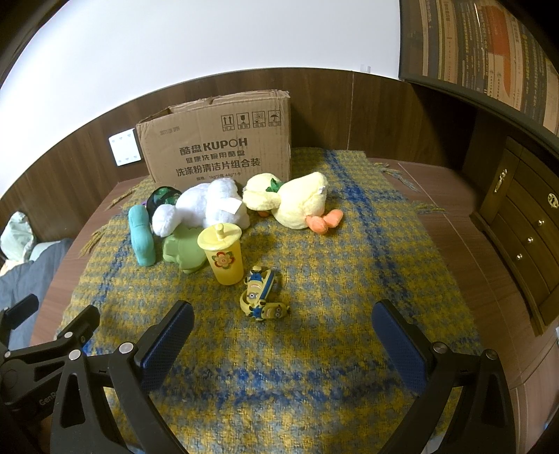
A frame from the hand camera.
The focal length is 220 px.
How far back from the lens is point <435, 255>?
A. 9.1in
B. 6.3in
A
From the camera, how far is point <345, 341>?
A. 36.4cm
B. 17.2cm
B
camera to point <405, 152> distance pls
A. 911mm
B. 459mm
B
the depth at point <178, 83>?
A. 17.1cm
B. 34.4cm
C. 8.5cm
B
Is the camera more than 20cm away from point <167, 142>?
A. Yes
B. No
A
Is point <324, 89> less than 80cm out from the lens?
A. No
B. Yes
B
